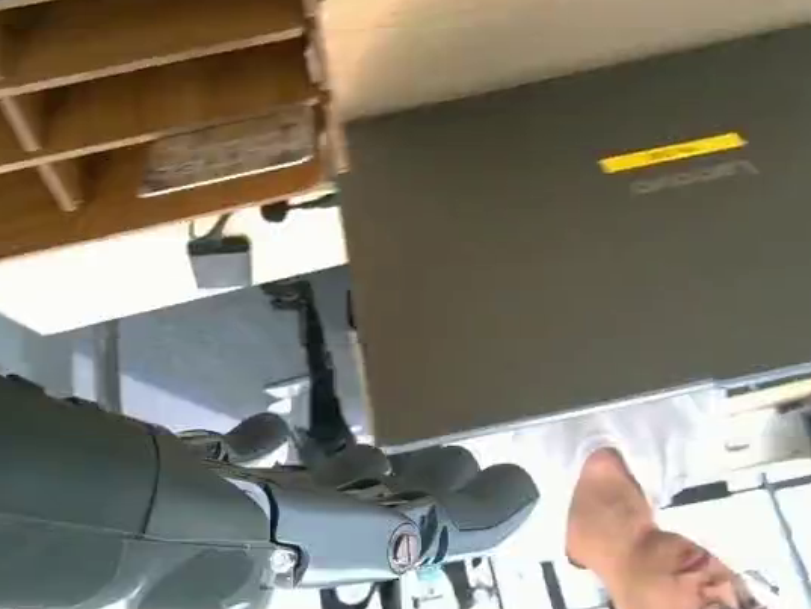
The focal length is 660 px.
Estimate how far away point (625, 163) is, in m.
0.344
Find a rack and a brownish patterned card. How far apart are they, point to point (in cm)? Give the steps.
Rack: at (115, 65), depth ≈ 20.9 cm
Brownish patterned card: at (230, 150), depth ≈ 21.2 cm
Gap across the image ≈ 4.5 cm
Depth gap = 21.2 − 20.9 = 0.3 cm
Total distance = √(gap across the image² + depth gap²) = √(4.5² + 0.3²) = 4.5 cm
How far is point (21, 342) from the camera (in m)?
1.435
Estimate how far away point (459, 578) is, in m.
3.929
